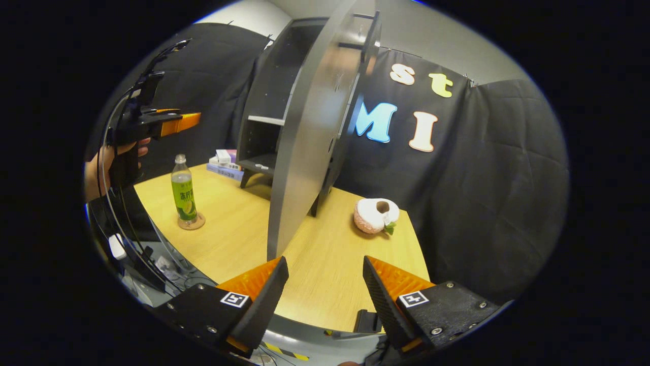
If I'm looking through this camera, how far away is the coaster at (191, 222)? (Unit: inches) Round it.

13

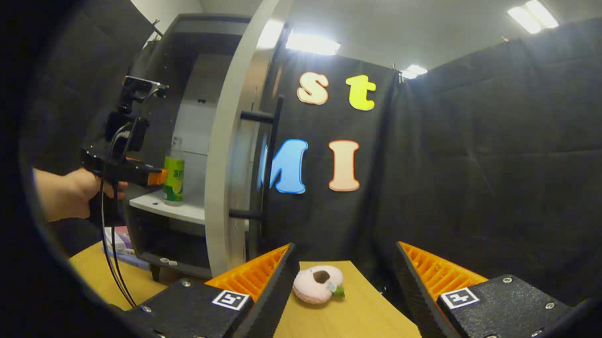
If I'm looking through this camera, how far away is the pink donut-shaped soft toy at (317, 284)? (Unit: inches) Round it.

21

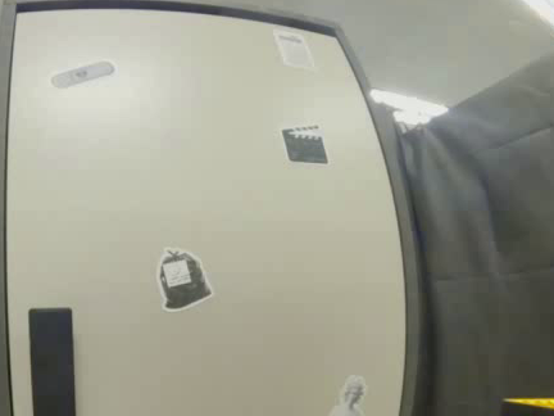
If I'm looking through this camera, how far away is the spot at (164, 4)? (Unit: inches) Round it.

17

